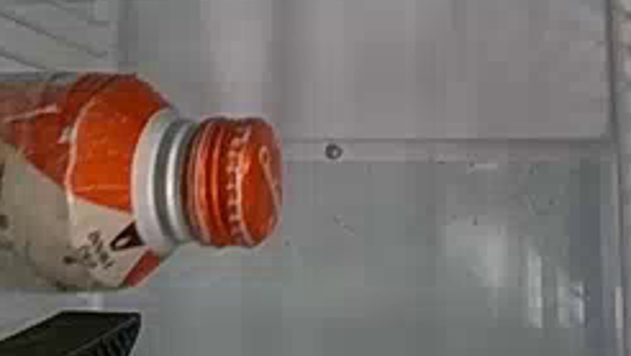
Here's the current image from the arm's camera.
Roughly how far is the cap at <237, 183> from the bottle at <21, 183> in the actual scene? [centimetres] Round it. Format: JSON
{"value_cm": 5}
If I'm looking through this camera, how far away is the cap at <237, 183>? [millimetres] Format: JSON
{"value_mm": 146}
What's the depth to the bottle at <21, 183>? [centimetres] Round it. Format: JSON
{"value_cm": 14}
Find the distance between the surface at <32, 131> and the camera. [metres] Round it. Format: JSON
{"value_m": 0.14}
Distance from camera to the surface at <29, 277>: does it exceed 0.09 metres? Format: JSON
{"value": true}
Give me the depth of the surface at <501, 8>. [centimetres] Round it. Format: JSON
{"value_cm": 29}
